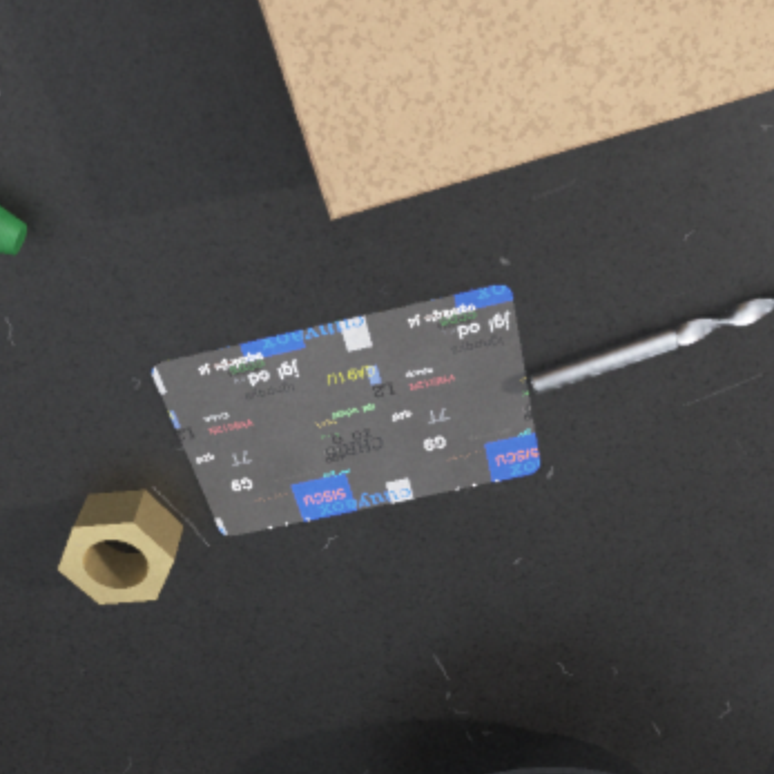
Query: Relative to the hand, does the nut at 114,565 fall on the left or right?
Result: Left, I think.
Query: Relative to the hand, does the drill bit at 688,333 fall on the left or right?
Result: Right, I think.
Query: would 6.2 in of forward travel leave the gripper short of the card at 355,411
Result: no
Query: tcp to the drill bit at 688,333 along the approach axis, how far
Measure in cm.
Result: Around 10 cm to go.
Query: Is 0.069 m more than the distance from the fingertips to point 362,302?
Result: no
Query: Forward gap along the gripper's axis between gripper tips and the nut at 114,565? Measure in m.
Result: 0.10 m or so.
